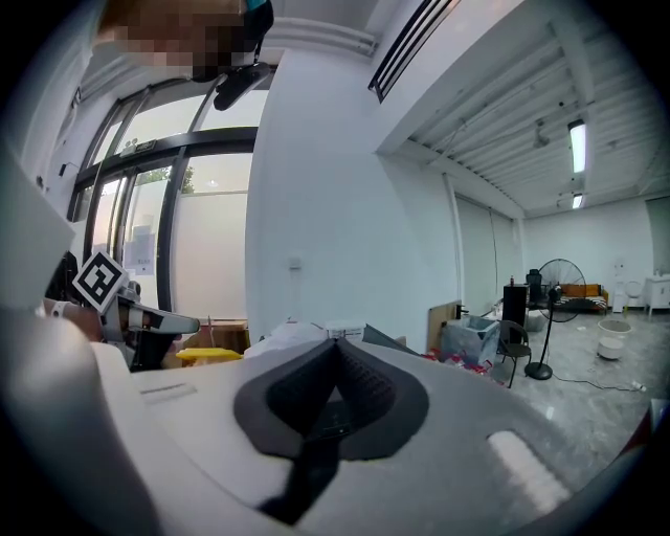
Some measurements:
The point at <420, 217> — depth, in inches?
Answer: Looks like 61.0 in.
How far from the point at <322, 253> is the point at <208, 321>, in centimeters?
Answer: Best guess: 112.5 cm.
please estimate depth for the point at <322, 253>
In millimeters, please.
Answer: Estimated at 1225 mm.
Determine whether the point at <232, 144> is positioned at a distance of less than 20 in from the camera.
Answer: no
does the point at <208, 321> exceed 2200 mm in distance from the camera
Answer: no
